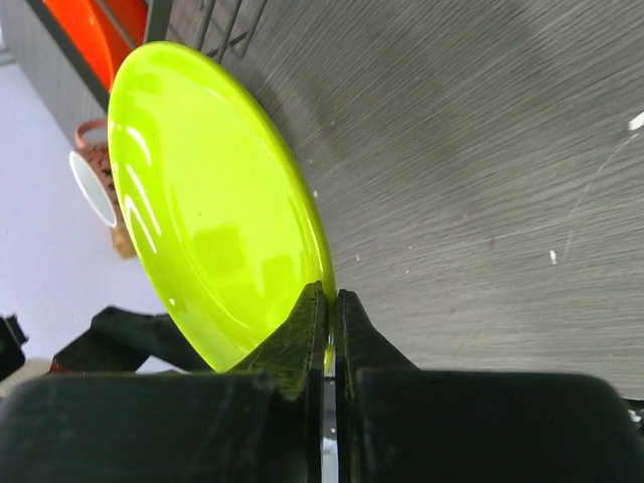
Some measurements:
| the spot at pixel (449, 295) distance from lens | 30.2 cm |
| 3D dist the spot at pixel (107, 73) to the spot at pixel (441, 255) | 35.4 cm |
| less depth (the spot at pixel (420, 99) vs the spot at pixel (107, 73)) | The spot at pixel (420, 99) |
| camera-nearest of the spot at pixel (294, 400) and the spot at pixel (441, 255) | The spot at pixel (294, 400) |
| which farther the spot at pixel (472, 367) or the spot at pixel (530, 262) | The spot at pixel (472, 367) |
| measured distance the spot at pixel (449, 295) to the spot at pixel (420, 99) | 13.7 cm |
